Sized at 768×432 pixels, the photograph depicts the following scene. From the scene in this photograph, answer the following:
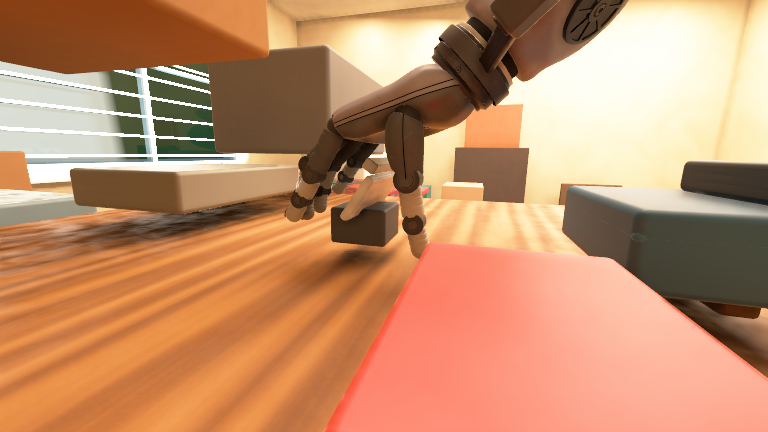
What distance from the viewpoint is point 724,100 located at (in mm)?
3232

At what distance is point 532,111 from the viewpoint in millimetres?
3741

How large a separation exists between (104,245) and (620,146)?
4.473 meters

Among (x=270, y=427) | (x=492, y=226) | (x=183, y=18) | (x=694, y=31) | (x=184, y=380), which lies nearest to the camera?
(x=270, y=427)

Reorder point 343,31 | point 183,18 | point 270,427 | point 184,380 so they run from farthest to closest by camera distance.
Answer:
point 343,31 → point 183,18 → point 184,380 → point 270,427

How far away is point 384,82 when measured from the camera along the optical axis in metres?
4.167

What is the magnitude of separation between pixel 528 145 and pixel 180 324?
13.772ft

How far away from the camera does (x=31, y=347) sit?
16.5cm

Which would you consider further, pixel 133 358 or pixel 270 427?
pixel 133 358

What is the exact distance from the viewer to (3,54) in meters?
0.362

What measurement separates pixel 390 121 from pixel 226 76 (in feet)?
1.872

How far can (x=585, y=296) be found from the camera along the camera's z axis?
0.106 metres

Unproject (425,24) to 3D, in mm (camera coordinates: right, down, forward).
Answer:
(517, -2387, 3896)

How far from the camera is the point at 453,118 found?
23.1cm

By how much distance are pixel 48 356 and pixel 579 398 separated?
0.232 m

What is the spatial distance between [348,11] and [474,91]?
15.136ft

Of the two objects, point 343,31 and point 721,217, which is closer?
point 721,217

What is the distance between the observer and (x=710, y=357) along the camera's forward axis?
75mm

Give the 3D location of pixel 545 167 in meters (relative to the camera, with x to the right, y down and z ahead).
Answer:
(1.970, -0.592, 3.812)

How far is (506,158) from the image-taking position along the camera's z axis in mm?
3742

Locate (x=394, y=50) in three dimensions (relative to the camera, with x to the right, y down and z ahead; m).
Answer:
(0.136, -2.148, 4.056)

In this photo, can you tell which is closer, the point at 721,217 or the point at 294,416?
the point at 294,416

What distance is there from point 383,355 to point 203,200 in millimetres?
391
